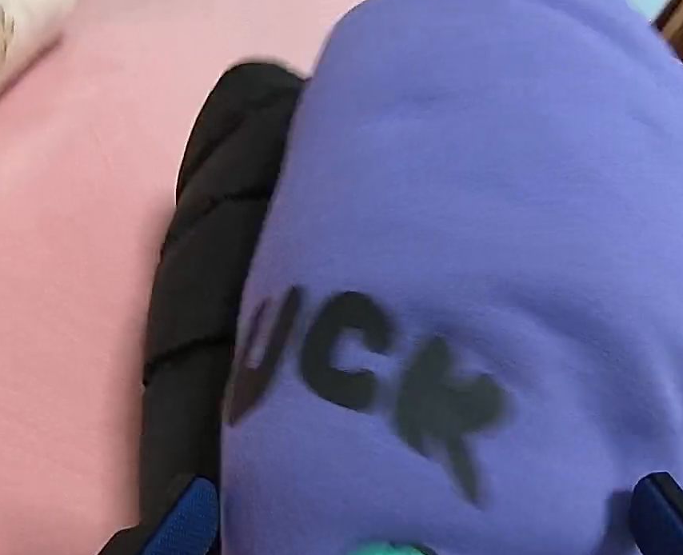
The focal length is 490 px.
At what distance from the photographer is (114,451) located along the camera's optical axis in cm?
29.3

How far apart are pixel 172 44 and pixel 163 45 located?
12mm

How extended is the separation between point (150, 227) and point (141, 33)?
14.46 inches

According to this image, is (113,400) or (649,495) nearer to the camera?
(649,495)

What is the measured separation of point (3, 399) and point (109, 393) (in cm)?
8.7

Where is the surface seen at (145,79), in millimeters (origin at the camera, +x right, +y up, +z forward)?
(-239, 238, 522)

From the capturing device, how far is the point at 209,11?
2.140ft

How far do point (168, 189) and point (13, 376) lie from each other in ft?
0.702

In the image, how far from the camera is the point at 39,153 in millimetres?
422

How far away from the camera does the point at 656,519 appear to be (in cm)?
7.8

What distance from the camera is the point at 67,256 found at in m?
0.368

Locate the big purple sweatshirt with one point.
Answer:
(501, 276)

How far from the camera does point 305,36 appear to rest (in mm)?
658

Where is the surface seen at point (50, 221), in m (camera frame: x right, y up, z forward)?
(-0.259, 0.056, 0.381)

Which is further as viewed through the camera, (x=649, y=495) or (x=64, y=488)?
(x=64, y=488)

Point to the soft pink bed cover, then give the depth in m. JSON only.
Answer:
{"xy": [21, 292], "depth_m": 0.338}

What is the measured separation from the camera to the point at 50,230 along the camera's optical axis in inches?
14.81

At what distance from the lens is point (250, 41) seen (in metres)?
0.619

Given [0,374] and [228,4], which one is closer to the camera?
[0,374]

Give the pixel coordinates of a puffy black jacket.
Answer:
(213,244)
